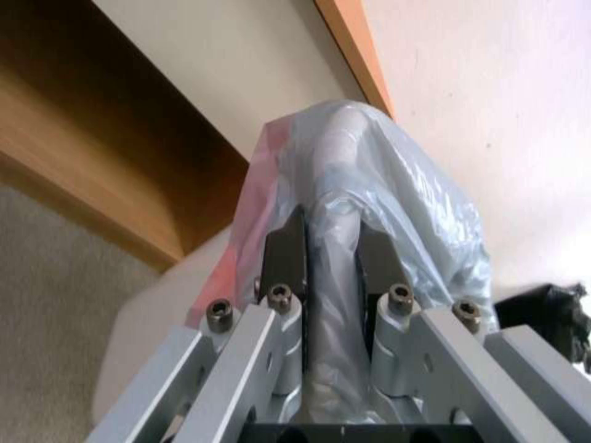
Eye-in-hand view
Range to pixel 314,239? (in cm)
Somewhere near 11.4 centimetres.
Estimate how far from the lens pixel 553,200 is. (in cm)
That's 101.3 centimetres.
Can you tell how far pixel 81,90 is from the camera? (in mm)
I'd estimate 445 millimetres.
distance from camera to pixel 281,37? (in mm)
About 269 millimetres.
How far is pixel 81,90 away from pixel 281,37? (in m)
It comes to 0.356 metres.
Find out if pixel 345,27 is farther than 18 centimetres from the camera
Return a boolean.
True
